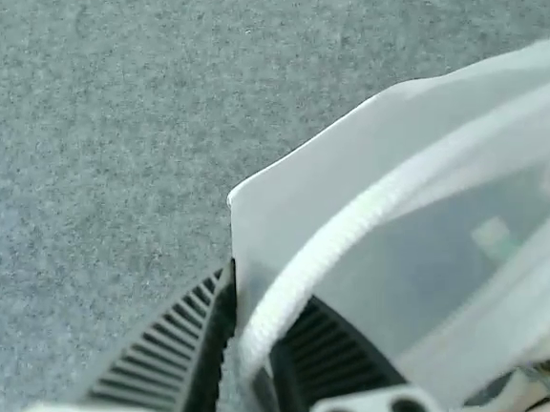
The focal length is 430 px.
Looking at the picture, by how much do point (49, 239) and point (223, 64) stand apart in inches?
7.57

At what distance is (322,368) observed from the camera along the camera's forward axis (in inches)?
3.45

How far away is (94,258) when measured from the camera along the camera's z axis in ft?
1.028

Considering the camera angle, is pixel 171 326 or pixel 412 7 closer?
pixel 171 326

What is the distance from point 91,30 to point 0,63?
8.5cm

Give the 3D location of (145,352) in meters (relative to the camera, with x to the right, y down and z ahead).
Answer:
(-0.027, 0.030, 0.089)

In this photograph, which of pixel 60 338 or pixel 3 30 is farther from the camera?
pixel 3 30

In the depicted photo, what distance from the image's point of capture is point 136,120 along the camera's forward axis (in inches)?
13.81

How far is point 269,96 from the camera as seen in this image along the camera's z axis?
34.1 cm

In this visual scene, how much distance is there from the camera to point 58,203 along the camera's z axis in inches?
13.08

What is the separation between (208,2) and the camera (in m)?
0.386

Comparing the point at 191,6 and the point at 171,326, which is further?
the point at 191,6

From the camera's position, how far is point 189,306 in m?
0.107

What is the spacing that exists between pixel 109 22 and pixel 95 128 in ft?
0.348

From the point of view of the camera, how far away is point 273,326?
0.098 m

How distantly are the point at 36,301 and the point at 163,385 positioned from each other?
273 mm

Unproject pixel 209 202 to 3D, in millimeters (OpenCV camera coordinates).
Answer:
(-48, -2, 316)
